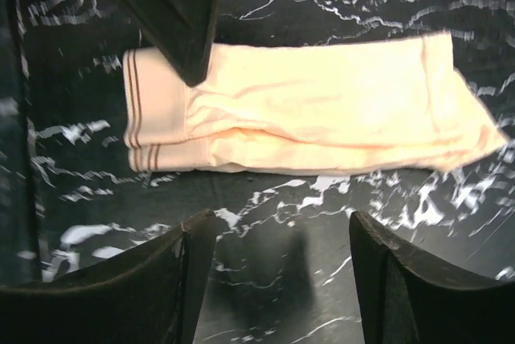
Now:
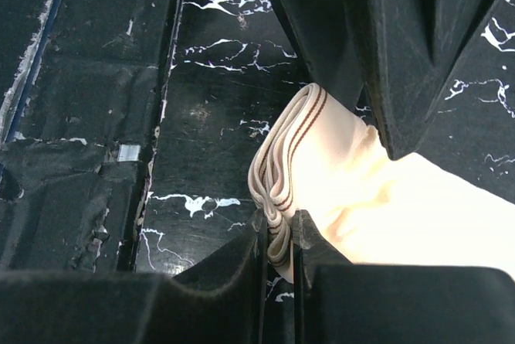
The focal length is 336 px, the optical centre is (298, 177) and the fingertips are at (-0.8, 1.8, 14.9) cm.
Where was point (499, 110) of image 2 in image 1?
[312, 6]
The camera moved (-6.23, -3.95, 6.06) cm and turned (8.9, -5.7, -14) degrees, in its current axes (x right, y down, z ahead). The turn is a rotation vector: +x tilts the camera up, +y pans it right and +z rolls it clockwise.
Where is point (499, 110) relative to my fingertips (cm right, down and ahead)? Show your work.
Match in image 1: (312, 6)
Lens distortion: small
Corrected for the turn = (312, 6) rotated by (-8.9, 5.7, 14) degrees = (377, 77)
Shift in x = 377 - 499 = -122 px
Pixels from centre = 377 - 298 = 79 px
Depth = (focal length × move right - pixels from centre × move ahead) / shift = (336 × (-6.23) - 79 × 6.06) / (-122) = (-2093.28 - 478.74) / (-122) = -2572.02 / (-122) = 21.1 cm
Right of the camera ≈ 12.8 cm
Down from the camera ≈ -4.2 cm
Offset = (right, down, depth) - fingertips = (12.8, -4.2, 21.1) - (-0.8, 1.8, 14.9) = (13.6, -6.0, 6.2) cm
Between the fingers? no
